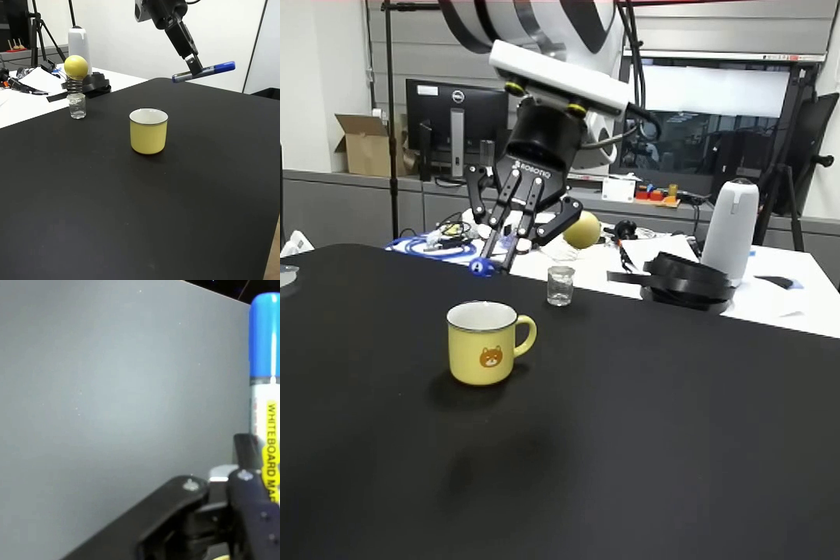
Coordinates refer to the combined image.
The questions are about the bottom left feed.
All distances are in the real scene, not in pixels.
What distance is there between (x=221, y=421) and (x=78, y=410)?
135 mm

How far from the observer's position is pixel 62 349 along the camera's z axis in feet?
1.222

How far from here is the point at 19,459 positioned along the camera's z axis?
0.341 metres

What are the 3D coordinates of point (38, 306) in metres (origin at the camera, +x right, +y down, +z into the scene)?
(-0.094, -0.108, 0.382)

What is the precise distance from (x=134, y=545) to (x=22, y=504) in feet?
0.845

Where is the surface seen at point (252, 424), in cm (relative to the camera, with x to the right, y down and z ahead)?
(5.0, 0.2, 16.5)

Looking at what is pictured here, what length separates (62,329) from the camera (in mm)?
378

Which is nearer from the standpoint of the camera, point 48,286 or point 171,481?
point 171,481

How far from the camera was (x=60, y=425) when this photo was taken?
352 millimetres

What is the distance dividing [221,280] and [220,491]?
43.4cm

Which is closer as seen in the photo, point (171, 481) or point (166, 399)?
point (171, 481)

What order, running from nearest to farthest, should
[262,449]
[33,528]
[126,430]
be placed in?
[262,449], [33,528], [126,430]

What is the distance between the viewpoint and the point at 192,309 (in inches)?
15.67

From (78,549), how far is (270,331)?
12.0 centimetres

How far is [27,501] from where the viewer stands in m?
0.333

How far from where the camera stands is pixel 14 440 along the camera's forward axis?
34.6 cm

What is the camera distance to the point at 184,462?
1.155ft

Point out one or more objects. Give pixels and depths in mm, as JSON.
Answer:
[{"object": "marker", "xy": [269, 400], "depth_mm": 160}]
